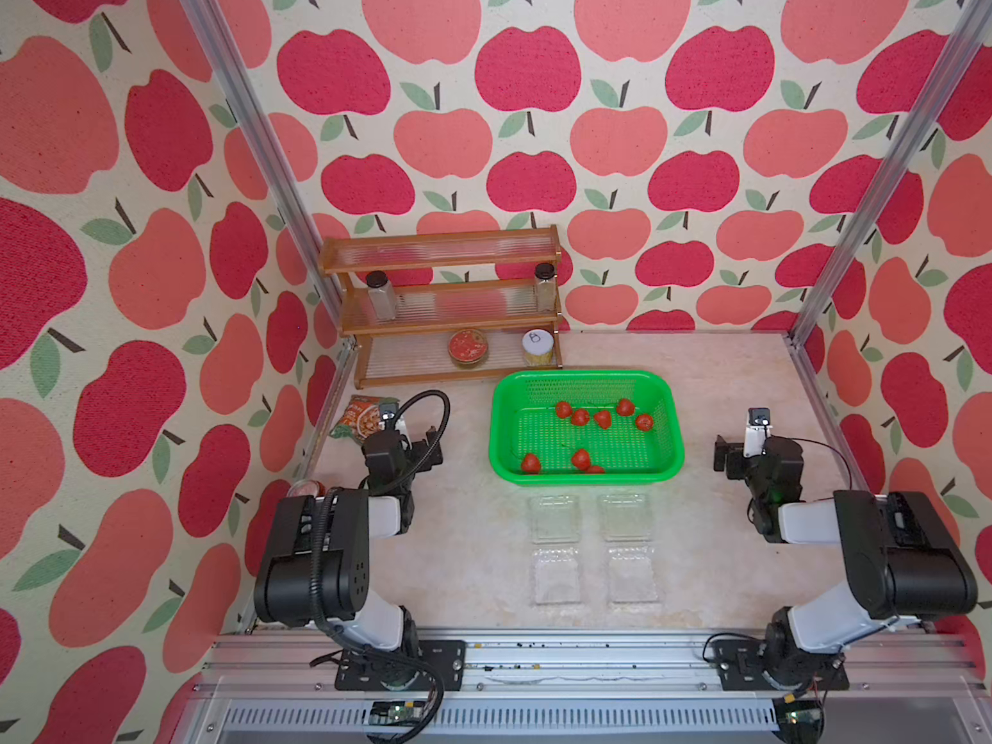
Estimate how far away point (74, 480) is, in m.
0.540
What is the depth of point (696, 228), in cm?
105.5
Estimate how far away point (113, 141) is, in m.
0.590
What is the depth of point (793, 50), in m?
0.800
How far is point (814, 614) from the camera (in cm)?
61.4
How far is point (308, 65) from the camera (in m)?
0.800
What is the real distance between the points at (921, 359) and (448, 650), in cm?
97.1
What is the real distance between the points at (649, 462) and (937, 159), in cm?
75.4
